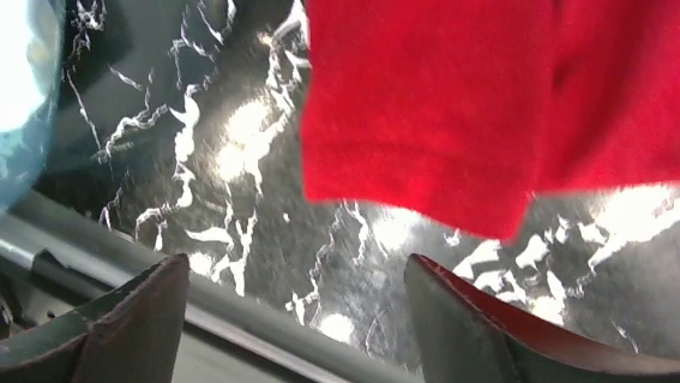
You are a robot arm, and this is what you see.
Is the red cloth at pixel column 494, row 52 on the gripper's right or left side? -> right
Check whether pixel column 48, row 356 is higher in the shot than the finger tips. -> no
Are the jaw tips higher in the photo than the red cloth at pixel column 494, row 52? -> no
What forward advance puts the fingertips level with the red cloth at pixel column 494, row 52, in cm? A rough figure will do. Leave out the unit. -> 7
